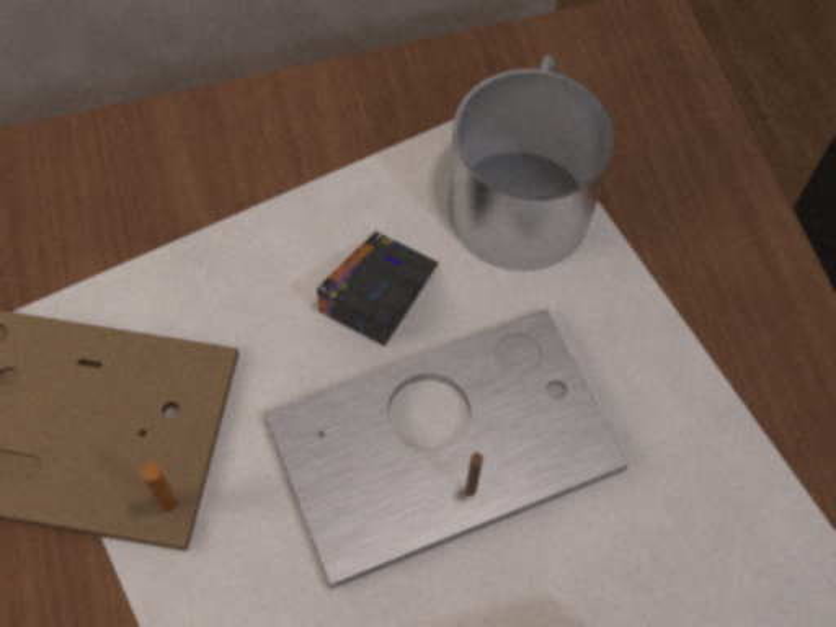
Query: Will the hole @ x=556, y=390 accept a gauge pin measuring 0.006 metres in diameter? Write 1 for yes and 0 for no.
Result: 1
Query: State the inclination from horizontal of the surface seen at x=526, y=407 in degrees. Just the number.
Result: 0
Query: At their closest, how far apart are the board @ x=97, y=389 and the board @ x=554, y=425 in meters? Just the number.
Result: 0.025
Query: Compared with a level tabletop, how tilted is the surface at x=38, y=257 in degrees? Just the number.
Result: 0
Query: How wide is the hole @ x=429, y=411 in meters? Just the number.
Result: 0.050
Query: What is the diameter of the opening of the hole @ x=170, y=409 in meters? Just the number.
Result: 0.010
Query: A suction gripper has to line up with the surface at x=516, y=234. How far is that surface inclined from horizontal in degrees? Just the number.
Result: 89
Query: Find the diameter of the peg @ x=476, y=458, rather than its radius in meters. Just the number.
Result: 0.007
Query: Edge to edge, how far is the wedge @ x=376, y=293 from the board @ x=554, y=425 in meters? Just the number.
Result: 0.017
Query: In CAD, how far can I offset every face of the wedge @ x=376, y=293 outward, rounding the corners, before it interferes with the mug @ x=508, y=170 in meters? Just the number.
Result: 0.020
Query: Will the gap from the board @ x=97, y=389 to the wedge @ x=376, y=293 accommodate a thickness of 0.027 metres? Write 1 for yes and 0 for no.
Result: 1
